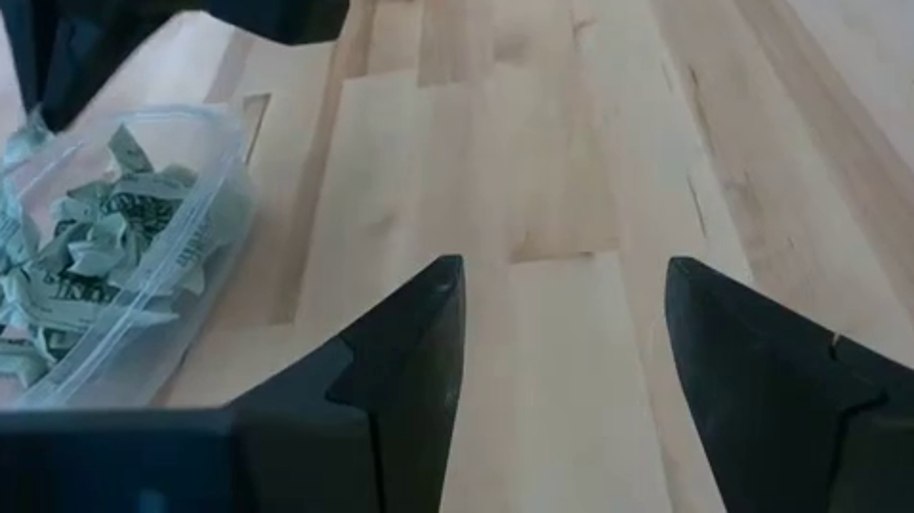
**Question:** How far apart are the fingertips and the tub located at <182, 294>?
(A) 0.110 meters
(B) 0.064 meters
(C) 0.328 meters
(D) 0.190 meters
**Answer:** D

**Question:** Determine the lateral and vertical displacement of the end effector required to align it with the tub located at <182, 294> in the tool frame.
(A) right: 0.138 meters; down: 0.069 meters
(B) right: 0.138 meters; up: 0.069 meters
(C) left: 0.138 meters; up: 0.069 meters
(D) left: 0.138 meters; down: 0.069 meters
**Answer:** D

